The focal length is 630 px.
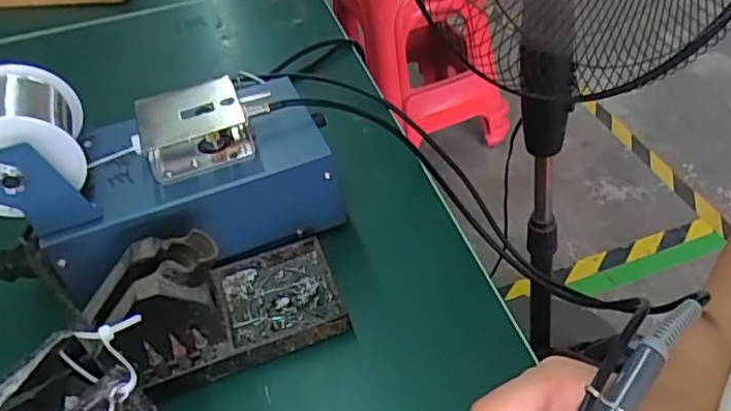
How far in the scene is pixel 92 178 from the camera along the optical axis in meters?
0.42

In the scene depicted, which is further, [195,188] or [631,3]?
[631,3]

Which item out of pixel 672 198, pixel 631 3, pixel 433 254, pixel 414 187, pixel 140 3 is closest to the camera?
pixel 433 254

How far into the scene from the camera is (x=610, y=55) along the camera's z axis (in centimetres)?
65.4

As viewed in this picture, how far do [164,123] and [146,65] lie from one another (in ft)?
1.48

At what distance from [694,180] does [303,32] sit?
122.0cm

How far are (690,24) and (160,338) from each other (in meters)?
0.52

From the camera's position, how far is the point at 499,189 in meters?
1.58

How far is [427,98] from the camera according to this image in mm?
1568

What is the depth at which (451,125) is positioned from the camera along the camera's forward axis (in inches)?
63.67

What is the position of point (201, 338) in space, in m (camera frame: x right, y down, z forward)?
(-0.090, 0.074, 0.362)

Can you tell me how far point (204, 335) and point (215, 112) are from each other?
14.4 centimetres

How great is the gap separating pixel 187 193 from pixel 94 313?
86mm

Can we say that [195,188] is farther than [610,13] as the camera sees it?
No

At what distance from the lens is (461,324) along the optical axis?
0.39m

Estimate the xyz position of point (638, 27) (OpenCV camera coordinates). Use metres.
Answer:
(0.277, -0.181, 0.611)

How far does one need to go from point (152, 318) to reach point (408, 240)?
0.597 ft

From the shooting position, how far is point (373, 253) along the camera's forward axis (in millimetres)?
440

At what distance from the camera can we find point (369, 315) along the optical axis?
1.310 feet

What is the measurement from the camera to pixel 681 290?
51.94 inches

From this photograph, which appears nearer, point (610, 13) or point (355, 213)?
point (355, 213)

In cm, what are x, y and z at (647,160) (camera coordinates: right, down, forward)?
(75.7, -11.9, 161.5)

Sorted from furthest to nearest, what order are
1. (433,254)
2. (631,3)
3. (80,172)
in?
1. (631,3)
2. (433,254)
3. (80,172)
